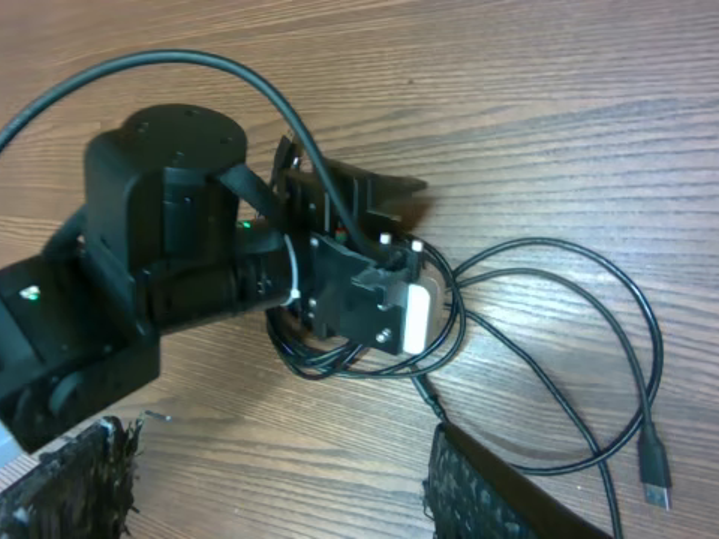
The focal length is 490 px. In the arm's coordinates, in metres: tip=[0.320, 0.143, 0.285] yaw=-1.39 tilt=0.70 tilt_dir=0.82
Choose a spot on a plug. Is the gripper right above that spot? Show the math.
Plug: pixel (656, 490)
Going straight down, the gripper lands at: (468, 356)
Gap right in the image ≈ 0.107 m
Gap up in the image ≈ -0.077 m
Image right, in the arm's axes = (cos(yaw), sin(yaw)) = (cos(-1.39), sin(-1.39)) = (0.180, -0.984)
Image up, in the arm's axes = (-sin(yaw), cos(yaw)) = (0.984, 0.180)
Move = gap right × image right + gap up × image up = 0.107 × (0.180, -0.984) + (-0.077) × (0.984, 0.180) = (-0.057, -0.119) m
Target = tip + move = (0.320, 0.143) + (-0.057, -0.119) = (0.263, 0.024) m
Distance to move = √((-0.057)² + (-0.119)²) = 0.132 m
Lined up (within 0.02 m)? 0.132 ≥ 0.02, so no
